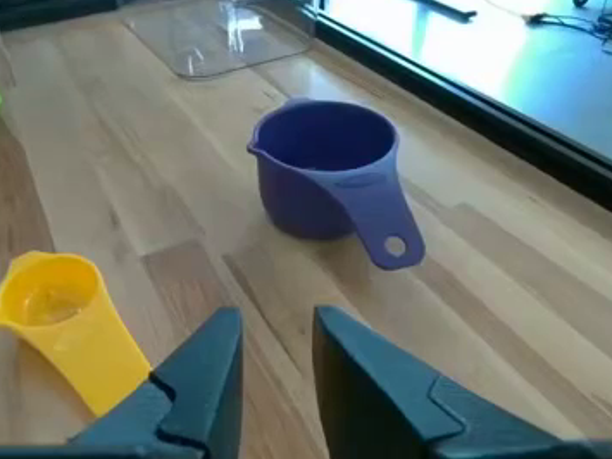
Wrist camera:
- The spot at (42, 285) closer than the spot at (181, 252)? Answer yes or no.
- yes
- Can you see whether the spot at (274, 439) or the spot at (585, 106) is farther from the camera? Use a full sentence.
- Seen from the camera, of the spot at (274, 439) and the spot at (585, 106) the further one is the spot at (585, 106).
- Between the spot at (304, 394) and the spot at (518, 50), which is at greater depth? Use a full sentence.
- Of the spot at (304, 394) and the spot at (518, 50), the one farther from the camera is the spot at (518, 50).
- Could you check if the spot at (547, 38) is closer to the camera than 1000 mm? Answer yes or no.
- no
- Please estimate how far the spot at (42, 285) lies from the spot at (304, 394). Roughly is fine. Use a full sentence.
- The spot at (42, 285) and the spot at (304, 394) sit about 150 mm from each other.
